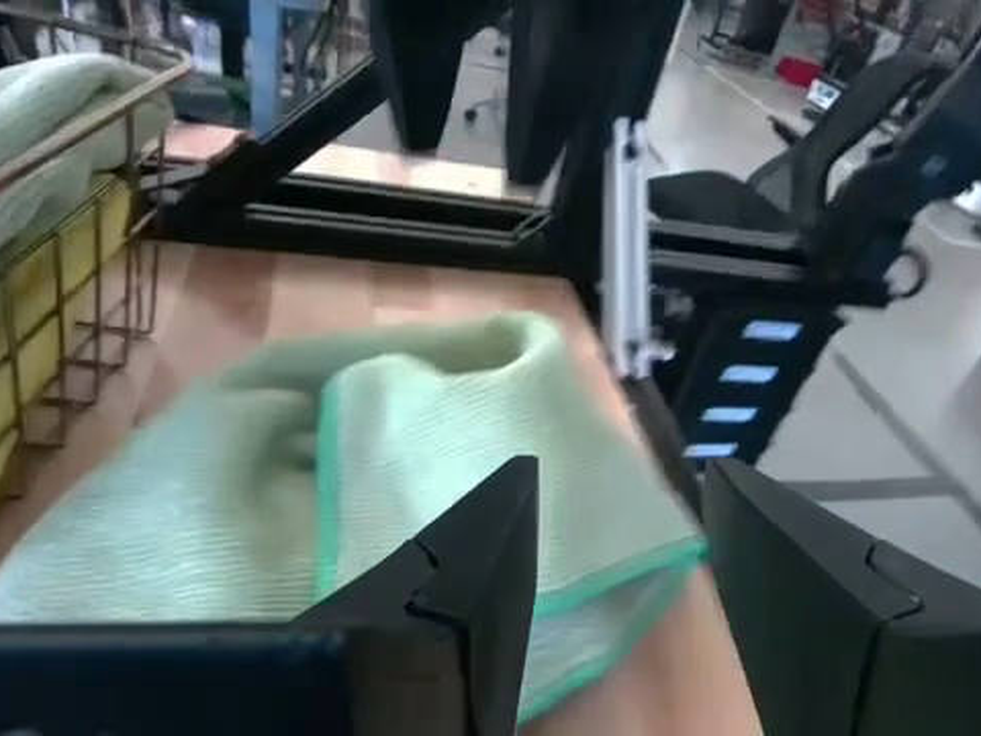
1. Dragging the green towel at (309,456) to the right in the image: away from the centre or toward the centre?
toward the centre
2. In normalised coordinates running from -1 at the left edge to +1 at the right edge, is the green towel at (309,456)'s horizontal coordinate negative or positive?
negative
